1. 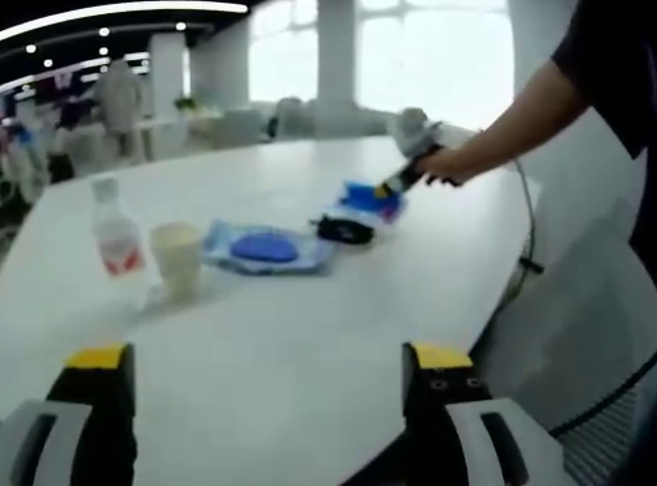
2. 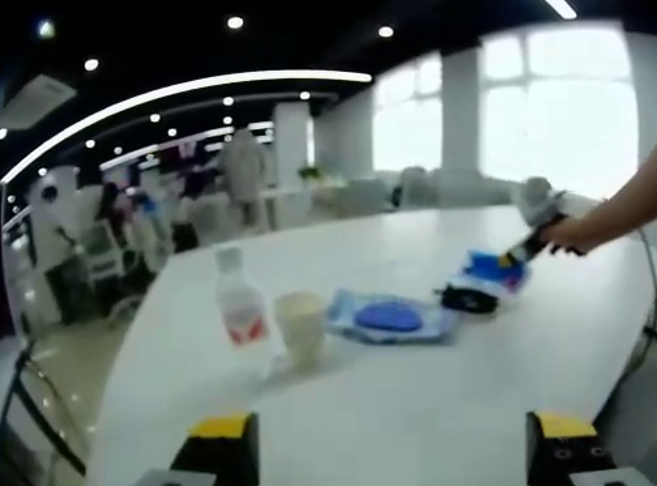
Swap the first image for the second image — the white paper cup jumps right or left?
right
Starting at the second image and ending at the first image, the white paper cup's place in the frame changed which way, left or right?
left
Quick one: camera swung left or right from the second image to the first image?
right
